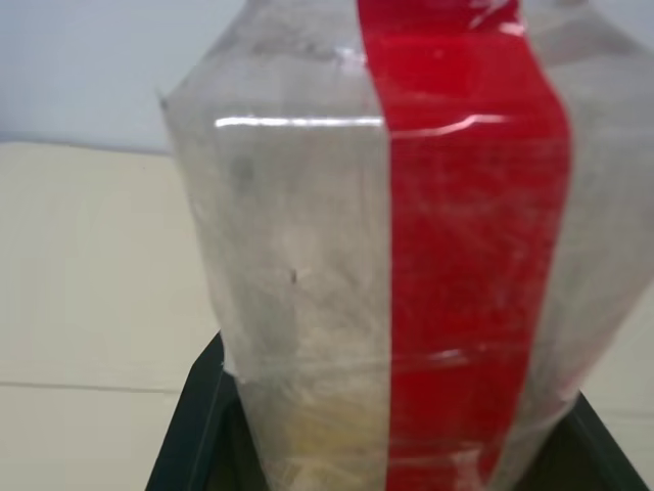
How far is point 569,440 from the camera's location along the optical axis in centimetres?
6.5

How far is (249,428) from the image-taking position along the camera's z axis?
0.066 meters

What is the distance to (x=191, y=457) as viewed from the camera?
0.184ft

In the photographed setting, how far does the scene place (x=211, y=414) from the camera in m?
0.061

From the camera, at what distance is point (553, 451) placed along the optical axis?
68 millimetres

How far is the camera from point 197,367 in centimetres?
7.4

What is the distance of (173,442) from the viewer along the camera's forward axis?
0.194 feet

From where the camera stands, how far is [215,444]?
0.058 metres

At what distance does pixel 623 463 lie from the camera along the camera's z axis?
0.204 ft
